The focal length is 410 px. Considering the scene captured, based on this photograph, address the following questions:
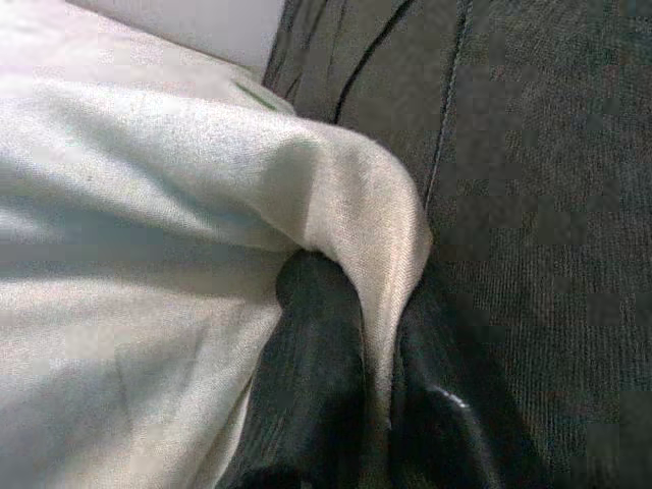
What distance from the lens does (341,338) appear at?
6.1cm

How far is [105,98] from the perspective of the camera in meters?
0.077

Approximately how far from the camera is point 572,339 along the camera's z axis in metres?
0.084

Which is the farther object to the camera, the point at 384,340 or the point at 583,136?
the point at 583,136

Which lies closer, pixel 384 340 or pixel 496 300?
pixel 384 340

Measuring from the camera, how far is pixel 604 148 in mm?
91

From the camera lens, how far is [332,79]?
31.0 cm

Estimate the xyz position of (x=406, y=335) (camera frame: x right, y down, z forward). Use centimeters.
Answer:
(1.2, 1.4, 6.2)

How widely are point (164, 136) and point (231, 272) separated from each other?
0.106ft

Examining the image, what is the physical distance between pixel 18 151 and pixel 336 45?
0.283 m

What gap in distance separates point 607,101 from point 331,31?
0.296 m

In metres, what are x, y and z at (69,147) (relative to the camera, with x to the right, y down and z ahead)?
(-0.049, -0.018, 0.080)

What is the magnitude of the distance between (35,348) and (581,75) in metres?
0.131

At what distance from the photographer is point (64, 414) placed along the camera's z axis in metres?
0.072

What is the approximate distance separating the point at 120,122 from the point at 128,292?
3.5cm

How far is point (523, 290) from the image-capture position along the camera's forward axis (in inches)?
3.75

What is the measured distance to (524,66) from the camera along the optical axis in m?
0.116

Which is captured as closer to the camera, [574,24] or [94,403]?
[94,403]

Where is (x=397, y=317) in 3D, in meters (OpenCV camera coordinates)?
(0.011, 0.012, 0.064)

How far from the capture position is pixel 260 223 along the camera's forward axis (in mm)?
84

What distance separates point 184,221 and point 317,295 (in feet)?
0.109
